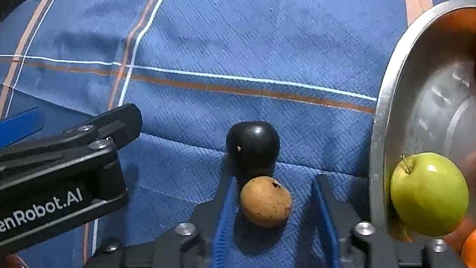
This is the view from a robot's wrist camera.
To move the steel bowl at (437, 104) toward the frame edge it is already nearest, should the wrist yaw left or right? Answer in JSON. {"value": "left"}
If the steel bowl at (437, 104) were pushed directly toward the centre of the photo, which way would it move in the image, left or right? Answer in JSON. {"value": "left"}
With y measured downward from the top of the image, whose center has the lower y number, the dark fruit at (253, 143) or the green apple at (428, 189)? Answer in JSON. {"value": "the dark fruit"}
